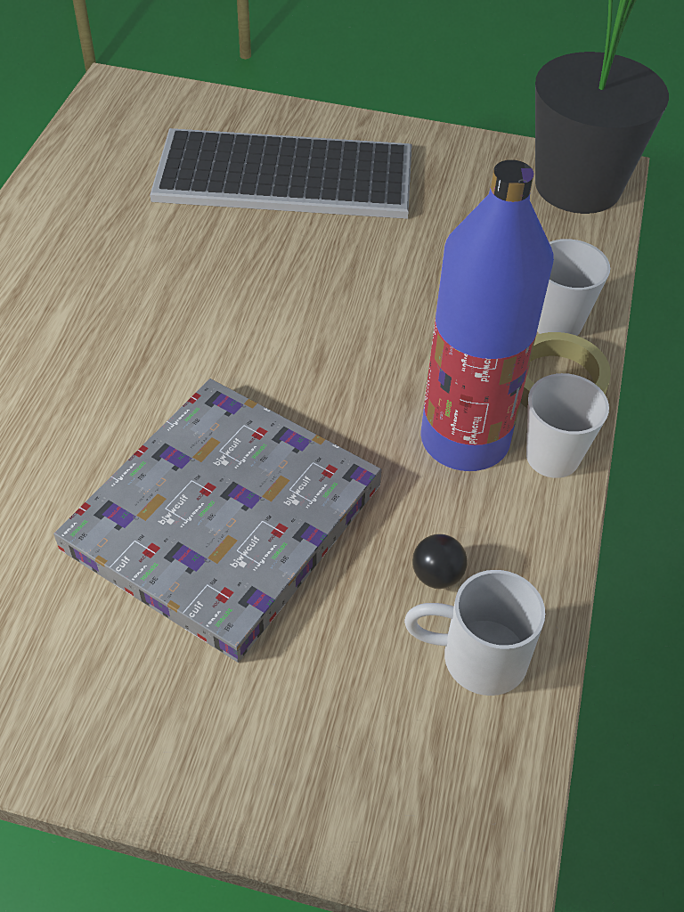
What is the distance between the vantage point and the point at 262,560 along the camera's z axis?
2.991 feet

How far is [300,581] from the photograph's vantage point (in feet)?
3.028

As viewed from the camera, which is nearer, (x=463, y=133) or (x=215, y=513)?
(x=215, y=513)

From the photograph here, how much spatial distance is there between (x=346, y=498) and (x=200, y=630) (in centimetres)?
17.8

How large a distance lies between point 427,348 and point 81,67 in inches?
73.43

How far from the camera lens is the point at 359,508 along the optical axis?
38.35 inches

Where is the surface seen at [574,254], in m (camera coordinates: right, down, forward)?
(0.241, -0.210, 1.104)

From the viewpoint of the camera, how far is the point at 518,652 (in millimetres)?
815

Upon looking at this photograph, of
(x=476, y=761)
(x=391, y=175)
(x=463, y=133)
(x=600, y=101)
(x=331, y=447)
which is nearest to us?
(x=476, y=761)

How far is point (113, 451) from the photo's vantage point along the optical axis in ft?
3.332

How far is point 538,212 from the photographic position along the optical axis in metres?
1.252

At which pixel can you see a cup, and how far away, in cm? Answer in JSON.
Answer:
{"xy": [566, 413], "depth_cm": 101.3}

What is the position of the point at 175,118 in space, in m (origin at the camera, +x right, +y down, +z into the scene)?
(-0.212, -0.428, 1.350)

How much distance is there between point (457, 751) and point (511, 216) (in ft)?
1.369

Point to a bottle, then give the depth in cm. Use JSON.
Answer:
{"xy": [485, 324], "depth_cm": 85.9}

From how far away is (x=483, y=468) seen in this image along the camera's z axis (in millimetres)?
1011

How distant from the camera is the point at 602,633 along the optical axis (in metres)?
1.668

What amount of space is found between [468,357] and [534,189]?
0.470 meters

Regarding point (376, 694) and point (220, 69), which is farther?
point (220, 69)
